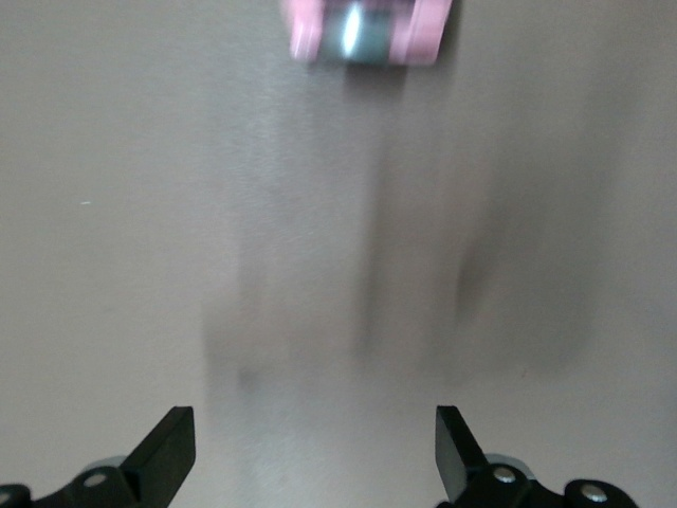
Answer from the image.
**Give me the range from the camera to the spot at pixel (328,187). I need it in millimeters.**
163 millimeters.

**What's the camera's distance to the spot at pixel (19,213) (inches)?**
6.8 inches.

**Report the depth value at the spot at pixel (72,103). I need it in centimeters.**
16.1 centimeters.

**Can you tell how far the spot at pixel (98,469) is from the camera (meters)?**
0.107 meters.

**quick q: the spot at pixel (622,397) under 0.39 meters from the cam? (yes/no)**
Yes.

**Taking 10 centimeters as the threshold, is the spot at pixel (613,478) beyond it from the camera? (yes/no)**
Yes.

